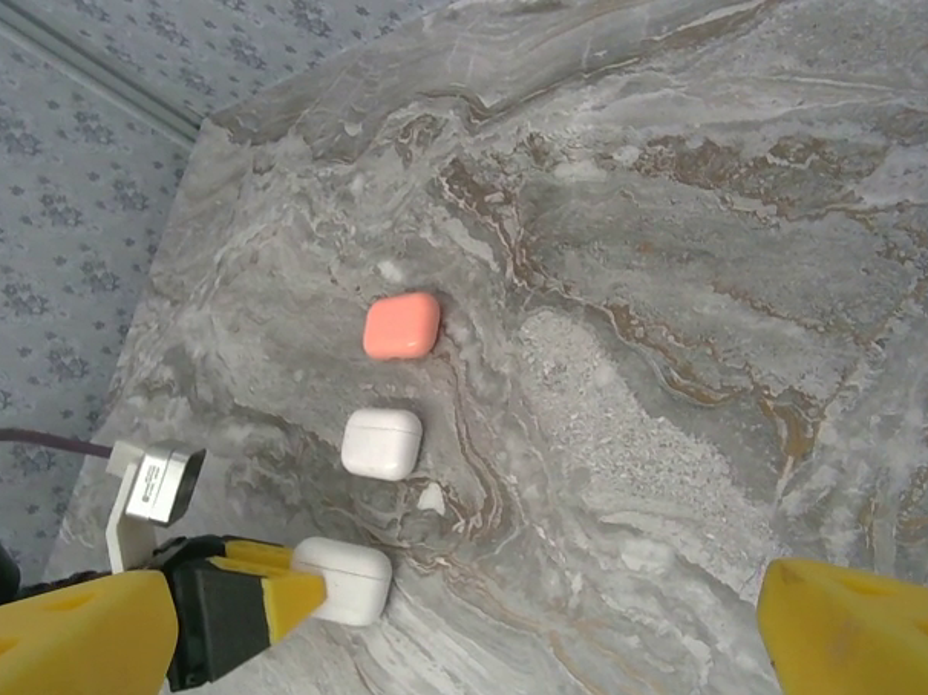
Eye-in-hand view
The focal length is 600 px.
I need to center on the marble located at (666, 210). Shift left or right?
Right, I think.

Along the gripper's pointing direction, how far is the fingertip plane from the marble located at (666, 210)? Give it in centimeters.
I'd say 25.9 cm.

